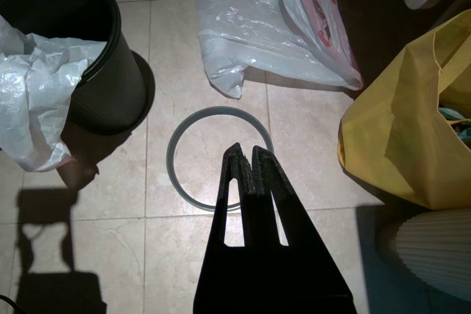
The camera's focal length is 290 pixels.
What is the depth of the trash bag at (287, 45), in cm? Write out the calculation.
Physical size: about 34.0 cm
Endpoints: (201, 49), (348, 43)
Apparent size = sqrt((348 - 201)^2 + (49 - 43)^2) = 147 px
Depth = focal length * physical size / apparent size = 290 * 34.0 / 147 = 67.1 cm
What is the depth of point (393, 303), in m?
0.60
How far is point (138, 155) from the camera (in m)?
0.70
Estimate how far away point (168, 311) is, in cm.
61.9
